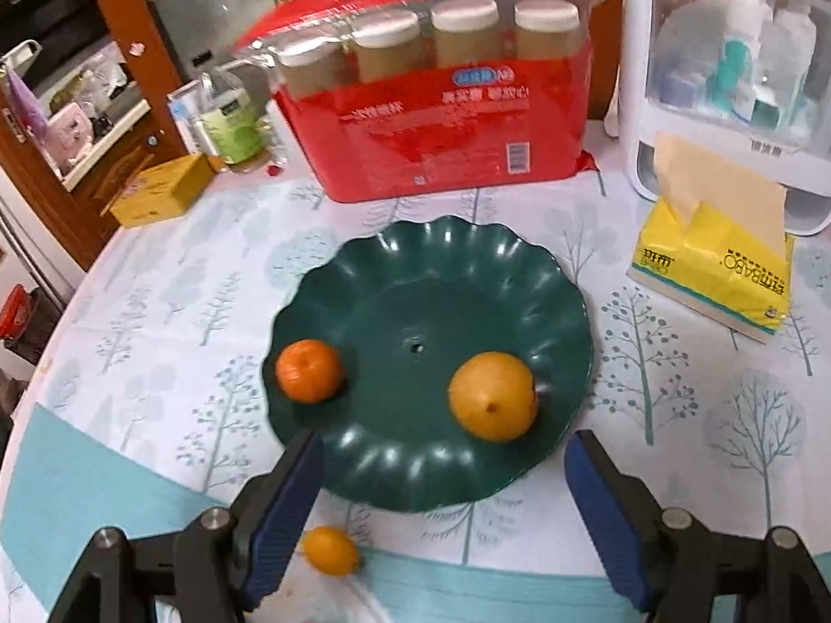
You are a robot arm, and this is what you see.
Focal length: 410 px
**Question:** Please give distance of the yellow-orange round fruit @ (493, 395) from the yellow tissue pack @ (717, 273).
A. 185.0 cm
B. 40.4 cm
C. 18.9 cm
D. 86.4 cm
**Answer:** C

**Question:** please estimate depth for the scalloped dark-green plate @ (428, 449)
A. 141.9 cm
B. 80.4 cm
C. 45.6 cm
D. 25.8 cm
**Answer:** D

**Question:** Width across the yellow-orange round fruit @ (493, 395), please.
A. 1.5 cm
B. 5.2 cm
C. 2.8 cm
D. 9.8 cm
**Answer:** B

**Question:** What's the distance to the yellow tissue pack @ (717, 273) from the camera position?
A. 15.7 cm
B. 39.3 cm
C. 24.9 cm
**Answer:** C

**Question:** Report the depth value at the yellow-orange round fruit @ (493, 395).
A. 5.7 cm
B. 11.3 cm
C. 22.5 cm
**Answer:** C

